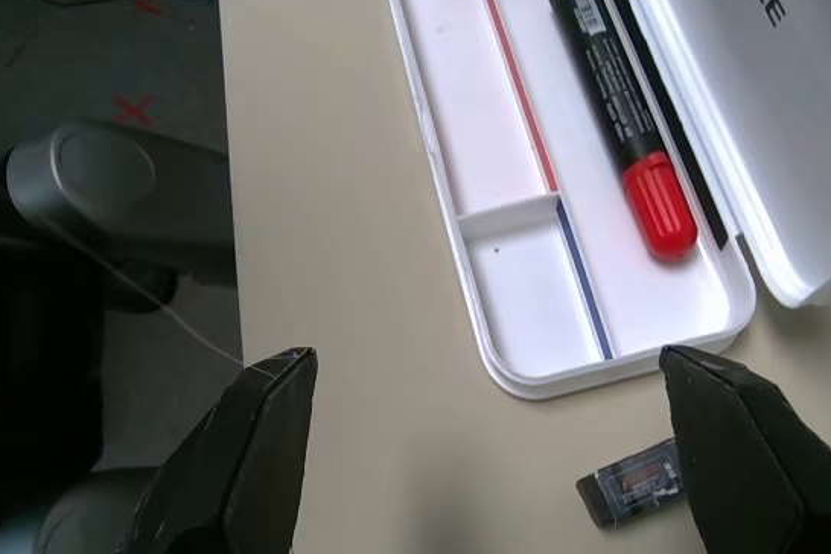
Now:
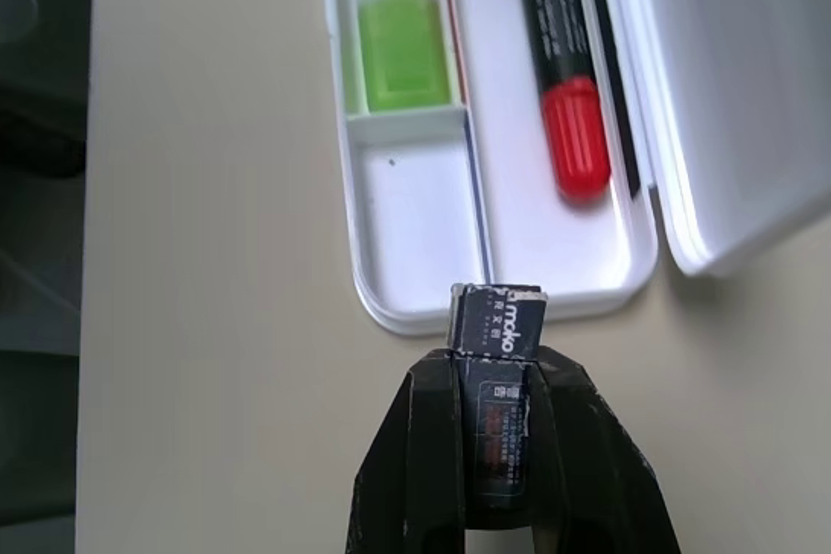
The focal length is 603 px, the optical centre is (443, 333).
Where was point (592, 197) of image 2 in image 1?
[684, 253]
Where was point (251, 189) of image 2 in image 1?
[380, 290]
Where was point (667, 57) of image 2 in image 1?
[731, 123]
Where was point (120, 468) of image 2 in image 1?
[298, 549]
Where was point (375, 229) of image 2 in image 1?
[492, 309]
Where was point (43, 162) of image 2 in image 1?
[140, 296]
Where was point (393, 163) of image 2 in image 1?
[498, 251]
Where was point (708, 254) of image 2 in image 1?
[807, 287]
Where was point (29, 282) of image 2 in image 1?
[134, 406]
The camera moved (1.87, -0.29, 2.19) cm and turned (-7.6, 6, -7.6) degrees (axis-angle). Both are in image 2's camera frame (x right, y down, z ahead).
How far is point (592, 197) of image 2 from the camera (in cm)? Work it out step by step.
Match in image 1: (684, 253)
Lens distortion: small
With the camera's turn undone = (684, 253) rotated by (7.6, -6, 7.6) degrees = (632, 203)
Shift in x = 632 - 592 = 40 px
Pixels from centre = 632 - 443 = 189 px
Depth = (focal length · move right - pixels from centre · move ahead) / shift = (603 · 1.87 - 189 · 2.19) / 40 = (1127.61 - 413.91) / 40 = 713.7 / 40 = 17.8 cm
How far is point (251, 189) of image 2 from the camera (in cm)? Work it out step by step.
Match in image 1: (380, 290)
Lens distortion: small
With the camera's turn undone = (380, 290) rotated by (7.6, -6, 7.6) degrees = (325, 195)
Shift in x = 325 - 251 = 74 px
Pixels from centre = 325 - 443 = -118 px
Depth = (focal length · move right - pixels from centre · move ahead) / shift = (603 · 1.87 - (-118) · 2.19) / 74 = (1127.61 - (-258.42)) / 74 = 1386.03 / 74 = 18.7 cm
